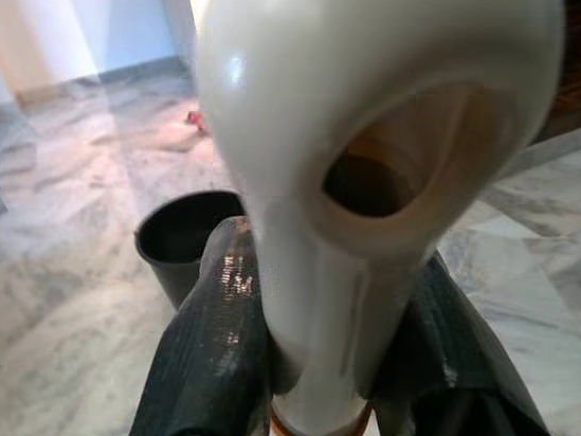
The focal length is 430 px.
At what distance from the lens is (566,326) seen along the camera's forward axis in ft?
3.168

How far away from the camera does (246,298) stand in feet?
0.210

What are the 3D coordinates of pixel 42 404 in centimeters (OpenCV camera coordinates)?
(-55.8, 42.1, 96.5)

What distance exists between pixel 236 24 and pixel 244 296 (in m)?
0.037

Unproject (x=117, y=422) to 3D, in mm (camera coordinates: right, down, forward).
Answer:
(-366, 434, 912)

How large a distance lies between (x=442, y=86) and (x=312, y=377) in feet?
0.150

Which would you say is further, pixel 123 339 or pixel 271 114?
pixel 123 339

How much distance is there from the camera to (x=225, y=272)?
0.069m

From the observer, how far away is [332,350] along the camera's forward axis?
0.061m

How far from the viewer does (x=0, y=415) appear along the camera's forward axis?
0.959 metres

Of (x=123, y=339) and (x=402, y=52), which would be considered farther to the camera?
(x=123, y=339)

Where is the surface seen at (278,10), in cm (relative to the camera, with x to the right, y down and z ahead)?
(-0.1, -2.4, 4.9)

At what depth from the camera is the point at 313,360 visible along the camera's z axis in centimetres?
6.3

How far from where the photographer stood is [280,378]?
70mm

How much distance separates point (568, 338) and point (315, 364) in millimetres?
1094

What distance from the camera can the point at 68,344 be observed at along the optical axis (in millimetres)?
1097

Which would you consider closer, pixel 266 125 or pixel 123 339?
pixel 266 125

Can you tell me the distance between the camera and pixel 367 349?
0.063 m

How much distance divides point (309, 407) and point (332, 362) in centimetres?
1.8
